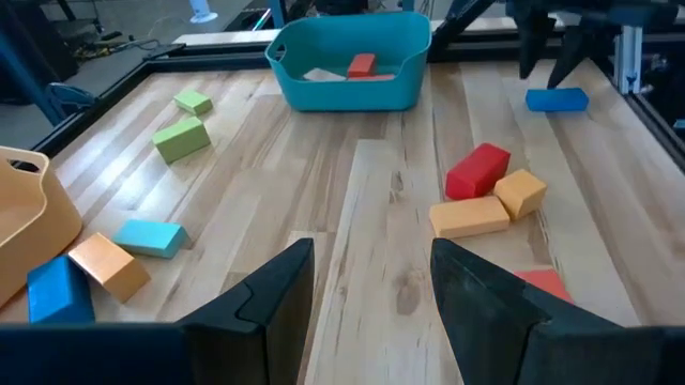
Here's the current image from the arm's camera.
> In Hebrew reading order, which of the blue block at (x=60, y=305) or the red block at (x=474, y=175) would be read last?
the blue block
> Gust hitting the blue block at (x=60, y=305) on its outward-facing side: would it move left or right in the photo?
right
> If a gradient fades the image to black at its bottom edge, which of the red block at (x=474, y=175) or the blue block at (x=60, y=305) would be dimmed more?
the blue block
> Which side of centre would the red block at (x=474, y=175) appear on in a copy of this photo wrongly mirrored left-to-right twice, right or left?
right
